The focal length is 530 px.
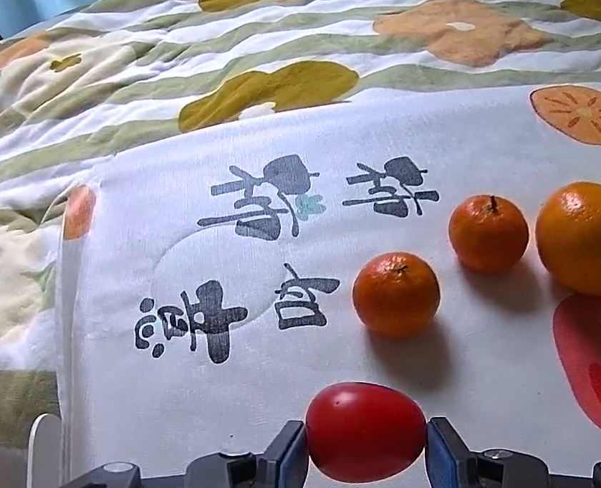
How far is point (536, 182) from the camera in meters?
0.292

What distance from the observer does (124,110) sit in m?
0.780

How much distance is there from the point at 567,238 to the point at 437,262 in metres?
0.066

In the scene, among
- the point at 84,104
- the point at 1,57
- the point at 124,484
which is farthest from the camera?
the point at 1,57

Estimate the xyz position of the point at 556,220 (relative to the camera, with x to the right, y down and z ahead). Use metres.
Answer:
(0.113, -0.013, 0.220)

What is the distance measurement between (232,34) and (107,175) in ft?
2.183

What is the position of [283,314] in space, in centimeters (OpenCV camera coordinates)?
(-0.8, 3.2, 24.4)

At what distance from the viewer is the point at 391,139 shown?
1.085 feet

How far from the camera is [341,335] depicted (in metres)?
0.232

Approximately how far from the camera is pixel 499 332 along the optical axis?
223mm

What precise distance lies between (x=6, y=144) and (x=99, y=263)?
2.147 feet

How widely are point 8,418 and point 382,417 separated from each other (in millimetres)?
437

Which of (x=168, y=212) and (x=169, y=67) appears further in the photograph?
(x=169, y=67)

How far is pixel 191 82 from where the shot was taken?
0.819 m

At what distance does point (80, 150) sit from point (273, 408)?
63.0 centimetres

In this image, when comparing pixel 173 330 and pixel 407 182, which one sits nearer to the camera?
pixel 173 330

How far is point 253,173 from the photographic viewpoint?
1.048 feet

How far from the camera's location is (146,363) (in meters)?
0.232

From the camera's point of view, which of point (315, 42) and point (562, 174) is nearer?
point (562, 174)

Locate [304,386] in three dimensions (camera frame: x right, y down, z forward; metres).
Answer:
(0.001, 0.059, 0.216)

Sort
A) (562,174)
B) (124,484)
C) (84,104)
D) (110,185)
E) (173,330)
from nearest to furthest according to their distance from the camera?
(124,484) < (173,330) < (562,174) < (110,185) < (84,104)

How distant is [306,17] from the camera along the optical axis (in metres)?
0.914

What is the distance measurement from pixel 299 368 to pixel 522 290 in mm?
112
